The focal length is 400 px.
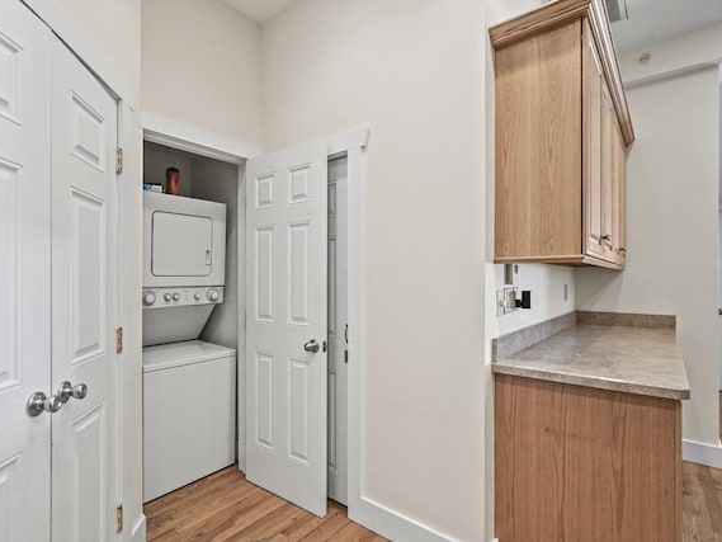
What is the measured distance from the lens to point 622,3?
240 cm

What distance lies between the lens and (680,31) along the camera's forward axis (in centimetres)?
287

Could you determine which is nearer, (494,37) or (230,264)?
(494,37)

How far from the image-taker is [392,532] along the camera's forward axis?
2.00 m

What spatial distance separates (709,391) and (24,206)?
4.07m

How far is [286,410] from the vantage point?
239 centimetres

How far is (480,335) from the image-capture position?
1.74m

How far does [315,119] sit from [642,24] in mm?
2371

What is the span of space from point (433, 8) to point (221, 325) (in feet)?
7.99

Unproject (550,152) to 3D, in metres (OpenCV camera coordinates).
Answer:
(0.80, -0.50, 1.70)

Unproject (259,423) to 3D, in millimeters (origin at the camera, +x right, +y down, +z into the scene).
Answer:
(-648, 971, 2559)

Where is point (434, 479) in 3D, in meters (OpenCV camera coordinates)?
(0.34, 0.97, 1.87)

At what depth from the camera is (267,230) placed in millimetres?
2511

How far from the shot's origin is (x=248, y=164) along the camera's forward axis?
8.71 ft

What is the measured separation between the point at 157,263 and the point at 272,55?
1.57 meters

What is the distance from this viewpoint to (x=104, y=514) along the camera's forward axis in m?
1.58

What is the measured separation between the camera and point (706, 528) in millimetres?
2177

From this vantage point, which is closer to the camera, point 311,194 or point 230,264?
point 311,194

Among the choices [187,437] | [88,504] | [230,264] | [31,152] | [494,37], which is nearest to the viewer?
[31,152]

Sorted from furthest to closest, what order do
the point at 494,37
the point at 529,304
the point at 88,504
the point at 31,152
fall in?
the point at 529,304 > the point at 494,37 > the point at 88,504 > the point at 31,152

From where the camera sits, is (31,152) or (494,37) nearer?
(31,152)

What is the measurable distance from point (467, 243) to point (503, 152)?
0.44 meters

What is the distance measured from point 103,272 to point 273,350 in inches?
43.8
